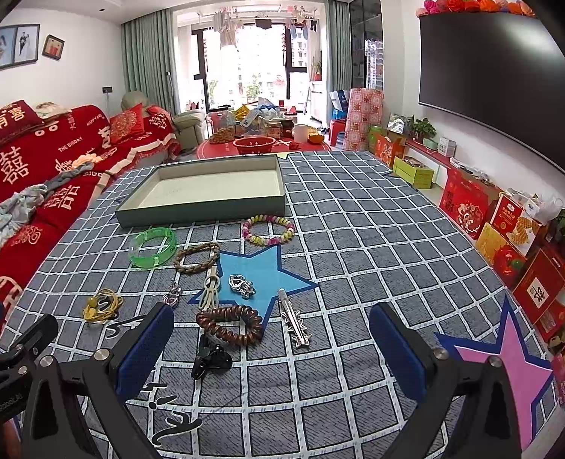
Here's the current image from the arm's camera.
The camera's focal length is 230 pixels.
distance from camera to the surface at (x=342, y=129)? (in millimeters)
2646 mm

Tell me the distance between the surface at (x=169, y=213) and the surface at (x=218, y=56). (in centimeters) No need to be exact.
478 cm

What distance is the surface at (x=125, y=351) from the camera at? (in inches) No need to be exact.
2 in

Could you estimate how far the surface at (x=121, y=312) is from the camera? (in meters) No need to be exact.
0.20 m

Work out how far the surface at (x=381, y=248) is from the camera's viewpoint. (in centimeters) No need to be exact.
29 cm

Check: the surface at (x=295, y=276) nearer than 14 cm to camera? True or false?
false

